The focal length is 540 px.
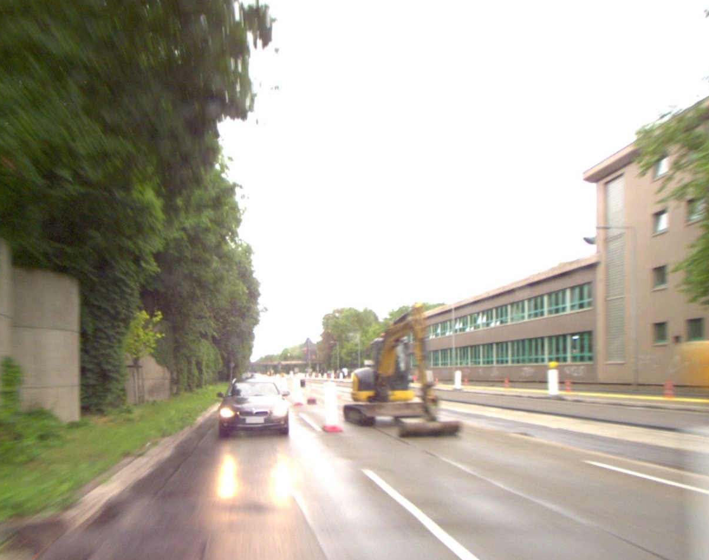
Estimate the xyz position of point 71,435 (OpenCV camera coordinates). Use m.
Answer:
(-6.84, 3.68, 11.56)

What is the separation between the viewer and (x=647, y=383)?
134ft

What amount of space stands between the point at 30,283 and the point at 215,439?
6002 millimetres

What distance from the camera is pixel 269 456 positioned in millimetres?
10161

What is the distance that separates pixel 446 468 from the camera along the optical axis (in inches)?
352

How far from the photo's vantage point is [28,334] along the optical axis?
1188 cm

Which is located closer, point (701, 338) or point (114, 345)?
point (114, 345)

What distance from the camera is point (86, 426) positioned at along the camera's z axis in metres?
12.9

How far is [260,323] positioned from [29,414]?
172 feet

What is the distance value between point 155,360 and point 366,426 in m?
15.0

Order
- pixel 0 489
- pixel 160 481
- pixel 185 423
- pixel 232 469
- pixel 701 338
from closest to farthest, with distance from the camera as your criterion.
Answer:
pixel 0 489, pixel 160 481, pixel 232 469, pixel 185 423, pixel 701 338

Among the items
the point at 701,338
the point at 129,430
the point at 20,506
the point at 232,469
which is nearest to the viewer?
the point at 20,506

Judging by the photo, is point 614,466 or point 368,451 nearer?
point 614,466

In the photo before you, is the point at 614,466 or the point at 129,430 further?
the point at 129,430

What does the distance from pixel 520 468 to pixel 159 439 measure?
7.53 m

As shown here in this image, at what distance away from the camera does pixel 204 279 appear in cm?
2530

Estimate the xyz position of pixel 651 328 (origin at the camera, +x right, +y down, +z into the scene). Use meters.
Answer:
(19.32, 3.71, 40.76)

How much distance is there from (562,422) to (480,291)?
5342cm

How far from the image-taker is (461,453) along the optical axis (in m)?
10.4

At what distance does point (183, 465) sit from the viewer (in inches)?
358

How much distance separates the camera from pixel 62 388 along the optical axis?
12.6 m

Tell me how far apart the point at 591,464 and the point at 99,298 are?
44.4ft

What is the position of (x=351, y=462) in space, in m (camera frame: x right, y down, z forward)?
(-0.10, 3.28, 9.43)
